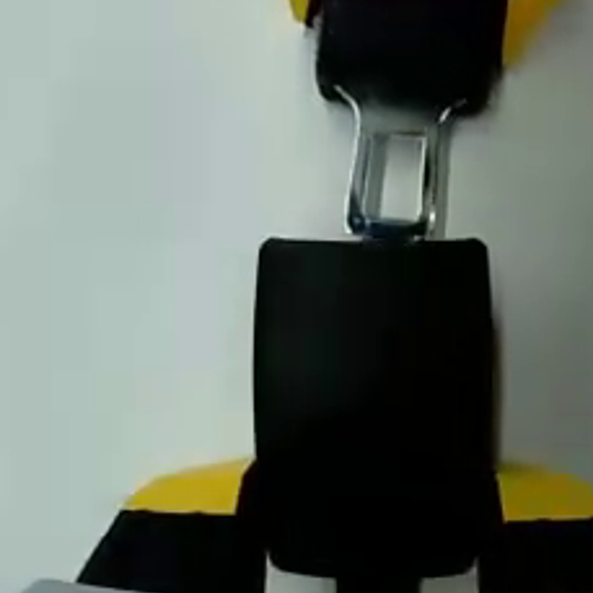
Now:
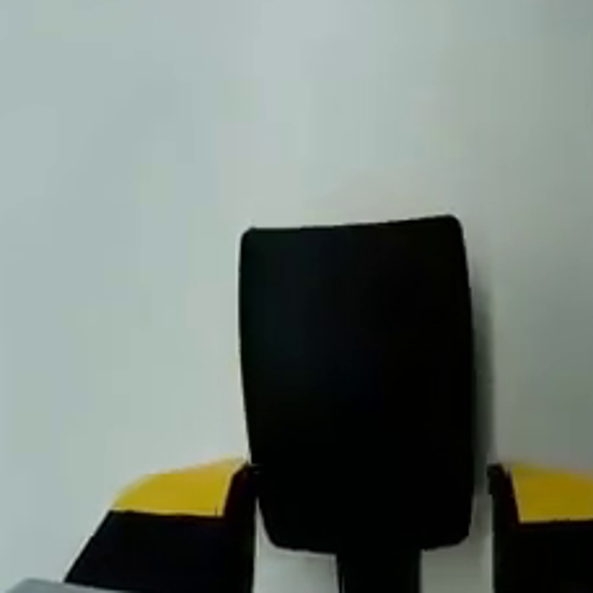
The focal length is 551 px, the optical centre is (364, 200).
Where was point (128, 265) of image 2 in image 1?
[129, 262]
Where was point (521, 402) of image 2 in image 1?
[529, 424]
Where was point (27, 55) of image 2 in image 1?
[32, 35]
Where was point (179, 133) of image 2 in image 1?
[190, 127]
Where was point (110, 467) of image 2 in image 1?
[101, 470]
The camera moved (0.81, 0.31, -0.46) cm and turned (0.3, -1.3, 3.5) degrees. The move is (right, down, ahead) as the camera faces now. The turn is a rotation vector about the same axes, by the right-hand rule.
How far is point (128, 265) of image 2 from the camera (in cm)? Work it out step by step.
Same point in image 1: (129, 262)
Lens distortion: too large to triangulate
Estimated depth ≈ 15.6 cm
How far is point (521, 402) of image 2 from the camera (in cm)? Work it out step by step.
Same point in image 1: (529, 424)
Lens distortion: too large to triangulate
Estimated depth ≈ 13.3 cm
